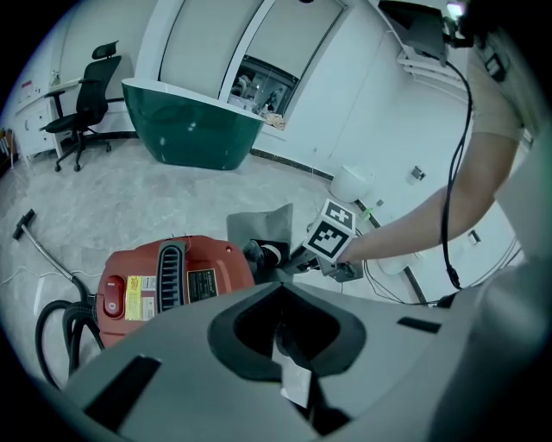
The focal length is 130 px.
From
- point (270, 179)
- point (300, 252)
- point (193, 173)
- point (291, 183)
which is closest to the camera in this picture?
point (300, 252)

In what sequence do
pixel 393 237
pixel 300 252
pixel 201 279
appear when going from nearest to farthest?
pixel 201 279, pixel 393 237, pixel 300 252

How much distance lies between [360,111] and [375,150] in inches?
26.43

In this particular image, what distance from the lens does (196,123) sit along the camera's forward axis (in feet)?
2.225

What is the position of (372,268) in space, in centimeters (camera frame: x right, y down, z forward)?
(91.0, 47.9, 106.9)

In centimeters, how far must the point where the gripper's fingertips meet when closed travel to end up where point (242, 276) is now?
10.3

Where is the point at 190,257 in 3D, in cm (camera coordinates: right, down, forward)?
(-13.4, 5.8, 17.3)

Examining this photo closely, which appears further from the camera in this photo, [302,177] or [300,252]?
[302,177]

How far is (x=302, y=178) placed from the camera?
5.793 feet

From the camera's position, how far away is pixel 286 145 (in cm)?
167.0

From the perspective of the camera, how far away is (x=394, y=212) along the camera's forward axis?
1542 mm

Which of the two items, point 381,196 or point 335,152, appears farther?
point 335,152

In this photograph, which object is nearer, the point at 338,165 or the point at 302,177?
the point at 302,177

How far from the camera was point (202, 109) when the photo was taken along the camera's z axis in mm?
620

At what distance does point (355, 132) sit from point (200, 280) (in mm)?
2519

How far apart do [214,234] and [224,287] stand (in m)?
0.583

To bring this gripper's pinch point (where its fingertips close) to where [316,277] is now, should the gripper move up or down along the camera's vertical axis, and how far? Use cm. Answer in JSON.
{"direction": "down", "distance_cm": 31.7}

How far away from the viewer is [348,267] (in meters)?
0.242

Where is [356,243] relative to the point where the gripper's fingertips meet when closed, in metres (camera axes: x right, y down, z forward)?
(0.136, -0.009, 0.109)

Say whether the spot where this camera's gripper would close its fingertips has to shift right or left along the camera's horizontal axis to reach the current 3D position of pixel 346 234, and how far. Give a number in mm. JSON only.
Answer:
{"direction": "right", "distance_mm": 98}

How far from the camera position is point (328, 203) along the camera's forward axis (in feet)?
0.751

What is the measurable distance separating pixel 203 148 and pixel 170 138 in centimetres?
26.6

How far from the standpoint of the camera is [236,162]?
1.122 m

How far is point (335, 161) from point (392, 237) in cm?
226.6

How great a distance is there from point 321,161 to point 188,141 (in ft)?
6.198

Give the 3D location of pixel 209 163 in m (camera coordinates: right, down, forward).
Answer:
(-0.587, -0.477, 0.989)

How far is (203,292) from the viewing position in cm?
15.3
